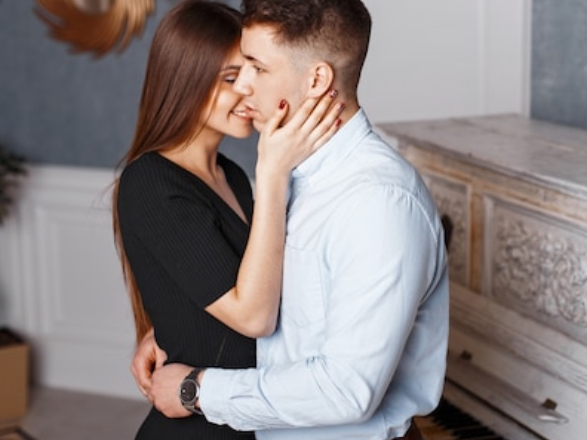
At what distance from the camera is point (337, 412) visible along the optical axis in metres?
1.74

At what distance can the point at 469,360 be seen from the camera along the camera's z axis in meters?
2.85

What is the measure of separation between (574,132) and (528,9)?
1056mm

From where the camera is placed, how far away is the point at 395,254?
66.8 inches

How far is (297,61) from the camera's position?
5.87ft

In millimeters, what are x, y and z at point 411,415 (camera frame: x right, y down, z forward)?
(194, 321, 1934)

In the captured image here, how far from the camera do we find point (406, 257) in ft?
5.58

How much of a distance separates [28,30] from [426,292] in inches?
140

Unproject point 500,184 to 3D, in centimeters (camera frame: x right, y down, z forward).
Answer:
(48, -8, 269)

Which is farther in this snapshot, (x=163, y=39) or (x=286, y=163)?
(x=163, y=39)

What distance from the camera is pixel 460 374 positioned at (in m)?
2.84

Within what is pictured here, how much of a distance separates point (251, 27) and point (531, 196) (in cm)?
100

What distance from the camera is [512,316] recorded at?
2.73m

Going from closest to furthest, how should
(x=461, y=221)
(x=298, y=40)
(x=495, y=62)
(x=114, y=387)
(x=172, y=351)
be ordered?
(x=298, y=40) → (x=172, y=351) → (x=461, y=221) → (x=495, y=62) → (x=114, y=387)

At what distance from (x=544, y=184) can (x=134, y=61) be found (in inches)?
107

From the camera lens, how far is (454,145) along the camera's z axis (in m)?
2.85

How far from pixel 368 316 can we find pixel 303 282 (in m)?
0.20

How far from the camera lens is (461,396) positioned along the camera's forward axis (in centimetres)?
281

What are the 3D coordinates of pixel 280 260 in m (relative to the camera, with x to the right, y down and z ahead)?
(-0.02, 0.06, 1.89)

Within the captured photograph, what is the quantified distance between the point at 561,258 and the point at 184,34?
0.94 m

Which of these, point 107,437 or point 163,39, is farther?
point 107,437

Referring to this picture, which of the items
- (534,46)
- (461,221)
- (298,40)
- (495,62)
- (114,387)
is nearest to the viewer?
(298,40)
